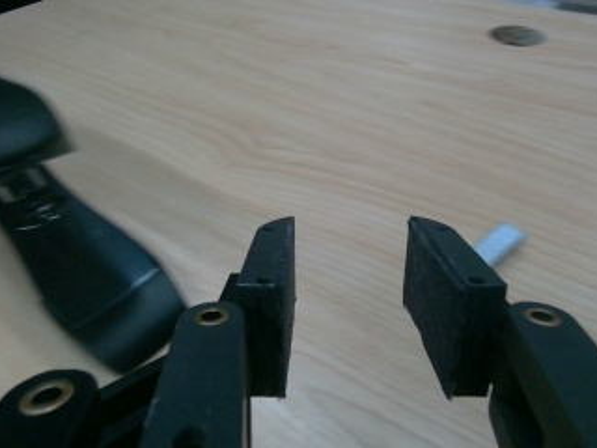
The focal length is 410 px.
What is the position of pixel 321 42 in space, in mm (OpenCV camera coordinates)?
(23, -175, 389)

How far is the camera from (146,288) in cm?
18.4

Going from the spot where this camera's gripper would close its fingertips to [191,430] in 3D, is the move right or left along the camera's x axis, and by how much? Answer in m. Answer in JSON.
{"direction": "left", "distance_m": 0.027}

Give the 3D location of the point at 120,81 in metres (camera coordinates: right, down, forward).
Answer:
(-0.154, -0.124, 0.356)

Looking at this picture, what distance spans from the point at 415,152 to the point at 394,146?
0.046 feet

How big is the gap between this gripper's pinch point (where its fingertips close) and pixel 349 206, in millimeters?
120

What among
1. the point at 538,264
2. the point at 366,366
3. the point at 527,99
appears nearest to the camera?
the point at 366,366

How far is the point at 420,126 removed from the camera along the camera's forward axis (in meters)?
0.279

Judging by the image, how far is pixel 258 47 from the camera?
38.8cm

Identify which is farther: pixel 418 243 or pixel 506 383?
pixel 418 243

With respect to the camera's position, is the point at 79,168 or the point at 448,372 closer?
the point at 448,372

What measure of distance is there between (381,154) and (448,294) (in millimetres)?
196

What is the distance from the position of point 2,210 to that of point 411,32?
36.6 cm

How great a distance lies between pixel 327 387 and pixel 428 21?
0.390 meters

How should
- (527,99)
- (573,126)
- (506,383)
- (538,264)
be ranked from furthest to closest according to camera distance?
(527,99), (573,126), (538,264), (506,383)

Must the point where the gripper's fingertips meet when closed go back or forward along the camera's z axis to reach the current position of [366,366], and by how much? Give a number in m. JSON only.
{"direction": "forward", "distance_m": 0.052}

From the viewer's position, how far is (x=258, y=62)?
1.198 feet

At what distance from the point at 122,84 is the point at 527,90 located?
0.331 metres

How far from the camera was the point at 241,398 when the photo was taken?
0.052 meters

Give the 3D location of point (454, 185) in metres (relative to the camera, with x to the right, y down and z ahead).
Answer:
(0.092, -0.023, 0.235)

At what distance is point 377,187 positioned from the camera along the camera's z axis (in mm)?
239

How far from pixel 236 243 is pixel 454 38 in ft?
1.008

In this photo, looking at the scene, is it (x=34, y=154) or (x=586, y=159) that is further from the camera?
(x=586, y=159)

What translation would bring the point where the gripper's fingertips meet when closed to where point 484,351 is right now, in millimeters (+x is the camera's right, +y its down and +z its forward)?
(20, 17, -40)

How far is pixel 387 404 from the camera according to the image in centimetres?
15.3

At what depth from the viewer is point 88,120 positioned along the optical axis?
315 mm

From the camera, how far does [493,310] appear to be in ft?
0.230
